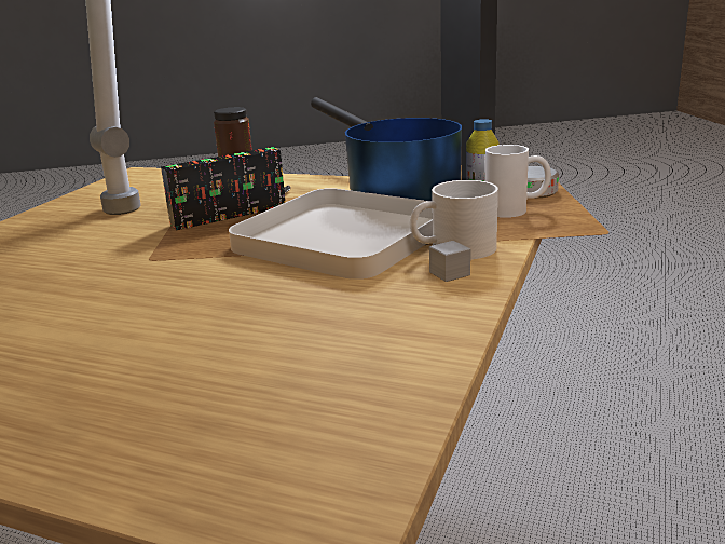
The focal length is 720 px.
Range to the spot at (642, 502)? Round it.
Around 149 centimetres.

Need the closer of the block at (450, 260) and the tray at (334, 232) to the camera.
The block.

farther from camera: the box at (223, 187) than the mug at (462, 216)? (Y/N)
Y.

Relative to the camera, is the spot at (287, 217) nearer than the spot at (661, 425)? (Y/N)
Y.

camera to the spot at (397, 213) distance pls
Round it.
Around 118 centimetres.

Along the viewing direction, how far away is the spot at (656, 520)? Round it.
Around 144 centimetres.

